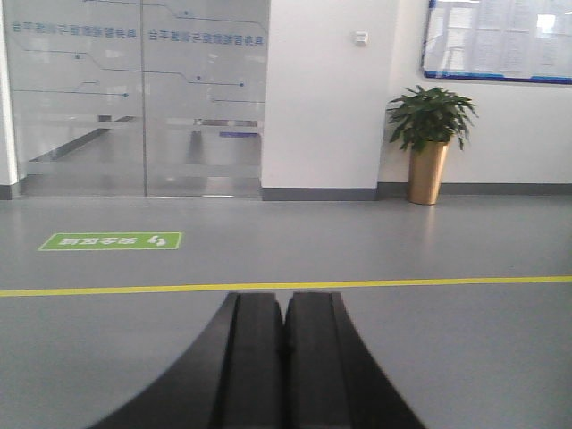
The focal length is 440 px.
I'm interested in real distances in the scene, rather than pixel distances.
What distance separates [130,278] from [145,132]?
1404 millimetres

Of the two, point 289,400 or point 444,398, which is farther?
point 444,398

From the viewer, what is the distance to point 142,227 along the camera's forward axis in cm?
270.5

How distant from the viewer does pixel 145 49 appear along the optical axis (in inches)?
119.49

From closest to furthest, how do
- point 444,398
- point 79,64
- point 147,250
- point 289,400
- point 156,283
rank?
point 289,400
point 444,398
point 156,283
point 147,250
point 79,64

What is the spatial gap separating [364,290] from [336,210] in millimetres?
1191

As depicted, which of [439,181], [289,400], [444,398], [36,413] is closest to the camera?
[289,400]

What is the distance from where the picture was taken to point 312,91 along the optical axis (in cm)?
321.2

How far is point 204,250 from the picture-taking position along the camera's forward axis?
2.411 m

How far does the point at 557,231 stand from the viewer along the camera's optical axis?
296.1 centimetres

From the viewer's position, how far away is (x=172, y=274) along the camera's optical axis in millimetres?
2120

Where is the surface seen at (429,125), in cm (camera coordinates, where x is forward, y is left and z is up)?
(322.9, -111.2, 51.0)

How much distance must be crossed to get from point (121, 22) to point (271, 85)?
3.566 feet

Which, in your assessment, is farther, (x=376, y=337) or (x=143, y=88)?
(x=143, y=88)

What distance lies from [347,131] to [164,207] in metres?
1.454

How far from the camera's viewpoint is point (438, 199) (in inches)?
140.82

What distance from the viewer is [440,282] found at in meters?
2.174

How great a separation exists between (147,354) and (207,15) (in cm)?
232.9

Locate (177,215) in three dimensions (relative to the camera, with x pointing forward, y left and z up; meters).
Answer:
(2.934, 0.661, -0.136)

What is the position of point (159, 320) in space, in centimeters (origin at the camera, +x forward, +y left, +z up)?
(174.2, 46.1, -49.2)

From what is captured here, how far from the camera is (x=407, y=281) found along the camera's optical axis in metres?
2.156

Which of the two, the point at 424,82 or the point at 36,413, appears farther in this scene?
the point at 424,82

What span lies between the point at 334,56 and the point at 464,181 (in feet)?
5.204
